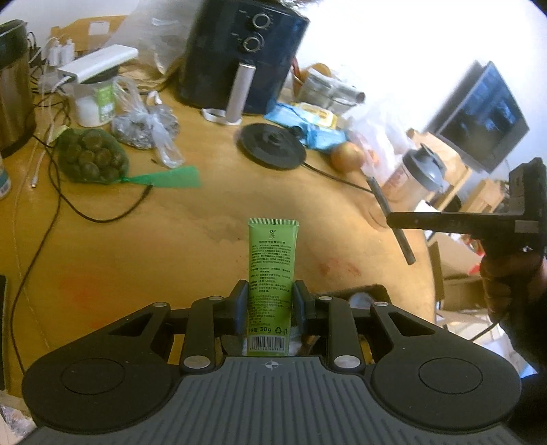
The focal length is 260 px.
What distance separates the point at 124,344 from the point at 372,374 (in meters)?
0.07

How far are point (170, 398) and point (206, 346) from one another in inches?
0.90

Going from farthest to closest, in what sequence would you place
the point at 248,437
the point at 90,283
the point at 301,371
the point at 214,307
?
the point at 90,283, the point at 214,307, the point at 301,371, the point at 248,437

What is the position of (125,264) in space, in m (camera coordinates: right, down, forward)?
(-0.164, 0.037, 0.239)

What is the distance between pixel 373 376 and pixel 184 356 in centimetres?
5.1

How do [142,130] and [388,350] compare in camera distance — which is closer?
[388,350]

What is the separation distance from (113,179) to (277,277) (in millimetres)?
264

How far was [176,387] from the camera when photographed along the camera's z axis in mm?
49

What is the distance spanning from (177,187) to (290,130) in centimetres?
27.5

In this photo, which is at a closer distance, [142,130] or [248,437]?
[248,437]

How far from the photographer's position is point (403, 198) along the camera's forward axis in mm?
376

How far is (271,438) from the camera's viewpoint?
37mm

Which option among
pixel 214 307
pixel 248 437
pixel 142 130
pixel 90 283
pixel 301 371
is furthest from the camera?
pixel 142 130

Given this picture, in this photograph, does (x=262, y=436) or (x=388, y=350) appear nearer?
(x=262, y=436)

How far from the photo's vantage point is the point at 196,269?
28.4 cm

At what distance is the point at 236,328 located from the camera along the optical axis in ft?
0.31

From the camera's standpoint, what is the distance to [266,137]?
0.45 m

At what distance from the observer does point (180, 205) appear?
1.038 feet

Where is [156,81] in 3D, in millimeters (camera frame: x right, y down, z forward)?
(-247, -307, 411)

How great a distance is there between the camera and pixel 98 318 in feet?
0.64

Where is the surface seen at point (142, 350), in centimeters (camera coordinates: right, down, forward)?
(-3.9, 3.5, 6.1)

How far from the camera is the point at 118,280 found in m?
0.23

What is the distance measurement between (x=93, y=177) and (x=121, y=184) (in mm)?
43
